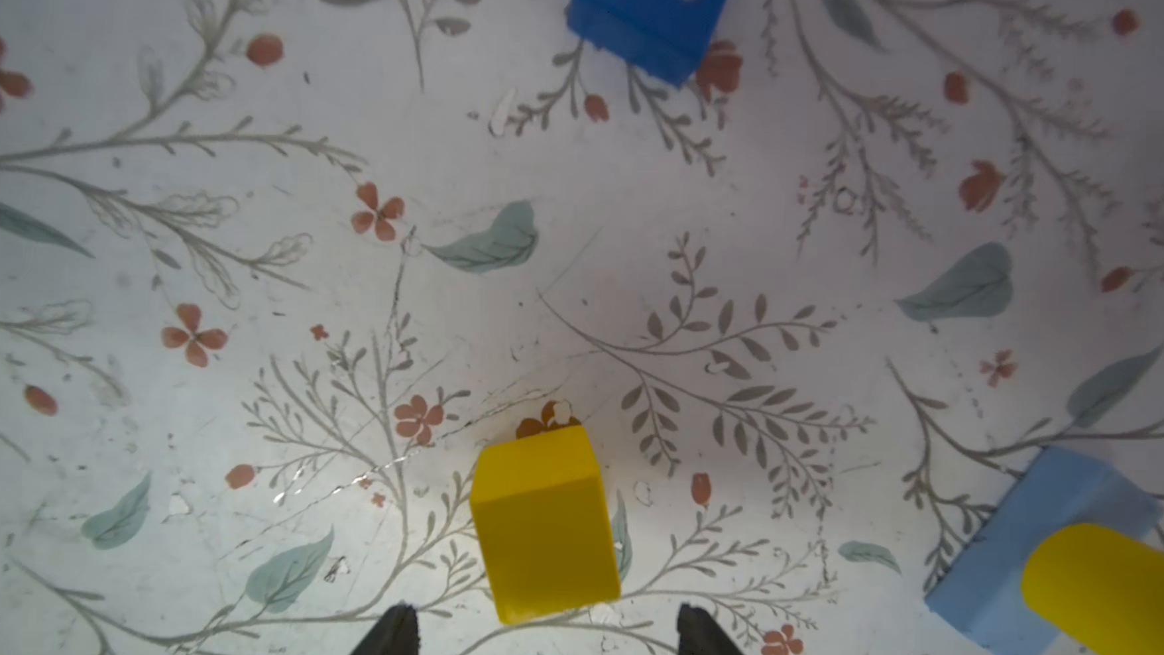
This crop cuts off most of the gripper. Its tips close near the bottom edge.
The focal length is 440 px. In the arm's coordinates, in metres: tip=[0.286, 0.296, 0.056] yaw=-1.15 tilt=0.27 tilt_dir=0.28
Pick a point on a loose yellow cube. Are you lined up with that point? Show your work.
Loose yellow cube: at (543, 524)
Where the gripper would land: (541, 609)
Error right in the picture ~ 0.000 m
Error up in the picture ~ 0.021 m
Picture right, in the arm's axes = (cos(yaw), sin(yaw)) = (cos(-1.15), sin(-1.15)) = (0.408, -0.913)
Picture up, in the arm's axes = (-sin(yaw), cos(yaw)) = (0.913, 0.408)
Move = error right * picture right + error up * picture up = 0.000 * (0.408, -0.913) + 0.021 * (0.913, 0.408) = (0.019, 0.009) m
Goal = tip + move = (0.286, 0.296) + (0.019, 0.009) = (0.305, 0.305) m
Length of the move = sqrt(0.019**2 + 0.009**2) = 0.021 m
Lined up (within 0.02 m)? 0.021 >= 0.02, so no
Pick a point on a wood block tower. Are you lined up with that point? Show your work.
Wood block tower: at (1045, 543)
Where the gripper would land: (541, 609)
Error right in the picture ~ 0.146 m
Error up in the picture ~ 0.000 m
Picture right, in the arm's axes = (cos(yaw), sin(yaw)) = (cos(-1.15), sin(-1.15)) = (0.408, -0.913)
Picture up, in the arm's axes = (-sin(yaw), cos(yaw)) = (0.913, 0.408)
Move = error right * picture right + error up * picture up = 0.146 * (0.408, -0.913) + 0.000 * (0.913, 0.408) = (0.060, -0.133) m
Goal = tip + move = (0.286, 0.296) + (0.060, -0.133) = (0.346, 0.163) m
Length of the move = sqrt(0.060**2 + (-0.133)**2) = 0.146 m
Lined up (within 0.02 m)? 0.146 >= 0.02, so no
